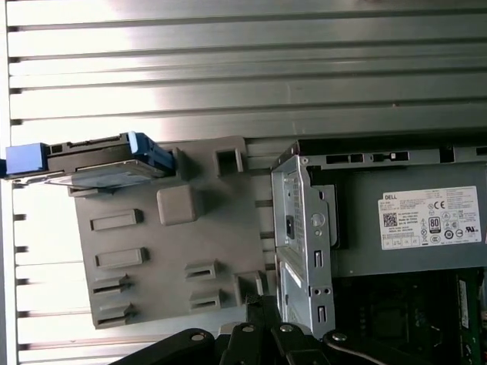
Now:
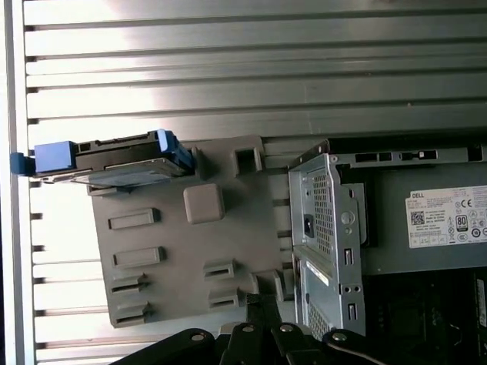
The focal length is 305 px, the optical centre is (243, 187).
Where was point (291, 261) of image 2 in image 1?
[273, 262]
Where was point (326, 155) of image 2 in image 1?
[297, 156]
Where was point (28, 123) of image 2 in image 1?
[12, 124]
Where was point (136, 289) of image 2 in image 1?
[118, 290]
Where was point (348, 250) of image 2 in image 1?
[317, 252]
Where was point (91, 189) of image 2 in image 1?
[71, 190]
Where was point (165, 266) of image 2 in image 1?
[148, 267]
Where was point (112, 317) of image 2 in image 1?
[94, 318]
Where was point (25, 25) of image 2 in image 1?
[8, 26]
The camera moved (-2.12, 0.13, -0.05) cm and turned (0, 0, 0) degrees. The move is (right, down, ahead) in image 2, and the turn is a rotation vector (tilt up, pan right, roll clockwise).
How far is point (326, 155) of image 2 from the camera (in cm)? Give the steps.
Same point in image 1: (297, 156)
Lens distortion: small
With the camera's turn undone = (297, 156) rotated by (0, 0, 0) degrees = (297, 156)
Parallax in x = 297 - 326 = -29 px
Pixels from centre = 297 - 243 = 54 px
Depth = (focal length * move right - pixels from centre * move ahead) / parallax = (305 * (-2.12) - 54 * (-0.05)) / (-29) = (-646.6 - (-2.7)) / (-29) = -643.9 / (-29) = 22.2 cm
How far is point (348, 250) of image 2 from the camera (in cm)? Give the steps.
Same point in image 1: (317, 252)
Lens distortion: small
With the camera's turn undone = (317, 252) rotated by (0, 0, 0) degrees = (317, 252)
Parallax in x = 317 - 348 = -31 px
Pixels from centre = 317 - 243 = 74 px
Depth = (focal length * move right - pixels from centre * move ahead) / parallax = (305 * (-2.12) - 74 * (-0.05)) / (-31) = (-646.6 - (-3.7)) / (-31) = -642.9 / (-31) = 20.7 cm
